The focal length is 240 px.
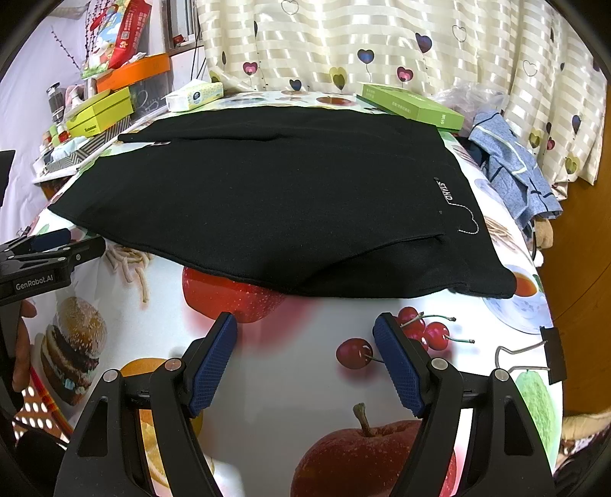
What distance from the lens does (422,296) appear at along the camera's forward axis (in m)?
0.13

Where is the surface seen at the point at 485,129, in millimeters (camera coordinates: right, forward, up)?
(408, 349, 286)

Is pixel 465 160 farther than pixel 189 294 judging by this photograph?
Yes

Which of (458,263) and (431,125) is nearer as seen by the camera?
(458,263)

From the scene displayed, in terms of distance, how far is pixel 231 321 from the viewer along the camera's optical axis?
110mm

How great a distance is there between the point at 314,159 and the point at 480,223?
0.556ft

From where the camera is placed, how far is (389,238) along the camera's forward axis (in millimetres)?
147

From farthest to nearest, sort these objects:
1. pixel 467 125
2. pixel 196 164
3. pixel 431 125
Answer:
1. pixel 467 125
2. pixel 431 125
3. pixel 196 164

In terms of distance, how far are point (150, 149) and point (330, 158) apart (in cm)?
29.2

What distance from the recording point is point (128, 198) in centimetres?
20.1

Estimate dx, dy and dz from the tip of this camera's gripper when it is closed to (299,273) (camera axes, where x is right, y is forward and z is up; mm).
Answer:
(-3, 4, 27)

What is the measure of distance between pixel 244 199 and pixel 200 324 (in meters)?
0.10

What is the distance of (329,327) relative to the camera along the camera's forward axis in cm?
12.4

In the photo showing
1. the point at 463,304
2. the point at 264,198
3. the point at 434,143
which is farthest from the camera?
the point at 434,143

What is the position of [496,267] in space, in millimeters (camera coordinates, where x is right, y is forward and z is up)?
(141, 130, -8)

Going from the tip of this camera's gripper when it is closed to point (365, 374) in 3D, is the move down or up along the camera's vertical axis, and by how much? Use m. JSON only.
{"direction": "down", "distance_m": 0.023}

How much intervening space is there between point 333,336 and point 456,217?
14.0 centimetres

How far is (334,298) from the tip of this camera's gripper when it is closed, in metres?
0.02

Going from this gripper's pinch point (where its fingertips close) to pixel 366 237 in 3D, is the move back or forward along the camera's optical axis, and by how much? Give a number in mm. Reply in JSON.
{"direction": "forward", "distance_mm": 20}

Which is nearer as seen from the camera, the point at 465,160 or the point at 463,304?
the point at 463,304

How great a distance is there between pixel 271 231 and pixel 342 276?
57 millimetres

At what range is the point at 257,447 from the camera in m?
0.08

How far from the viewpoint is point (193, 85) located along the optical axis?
1.559 feet

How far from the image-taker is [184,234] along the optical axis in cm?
16.1

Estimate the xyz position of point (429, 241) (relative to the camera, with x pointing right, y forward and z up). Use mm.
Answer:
(88, 149, 11)

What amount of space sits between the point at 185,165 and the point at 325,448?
0.29m

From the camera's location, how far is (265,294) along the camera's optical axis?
5.39 inches
